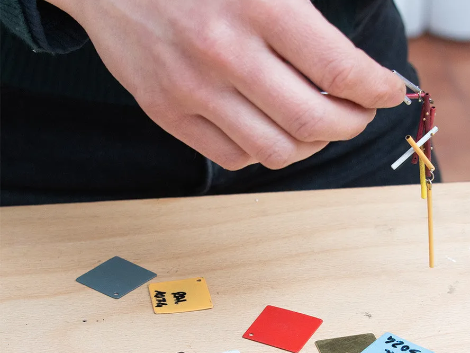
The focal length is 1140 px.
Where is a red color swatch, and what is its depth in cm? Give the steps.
Position in the image: (283, 328)
Endpoints: (248, 329), (317, 328)
Size in pixels = sqrt((317 - 248)**2 + (329 - 328)**2) = 69 px
Real size ~ 2.8 cm
Distance from the camera = focal length * real size / size in pixels = 1140 * 2.8 / 69 = 46.3 cm
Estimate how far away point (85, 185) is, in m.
0.587
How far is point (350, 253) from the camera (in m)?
0.501
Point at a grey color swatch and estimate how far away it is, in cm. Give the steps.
Position in the image: (116, 278)
Endpoints: (75, 280), (155, 274)
Size in pixels = sqrt((155 - 75)**2 + (280 - 274)**2) = 80 px
Real size ~ 3.4 cm
Distance from the camera = focal length * real size / size in pixels = 1140 * 3.4 / 80 = 48.5 cm
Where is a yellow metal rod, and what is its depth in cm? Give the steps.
Position in the image: (430, 223)
Endpoints: (428, 182), (432, 267)
Size in pixels = sqrt((432 - 428)**2 + (267 - 182)**2) = 85 px
Real size ~ 3.6 cm
Distance from the camera = focal length * real size / size in pixels = 1140 * 3.6 / 85 = 48.3 cm
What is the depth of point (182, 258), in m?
0.502
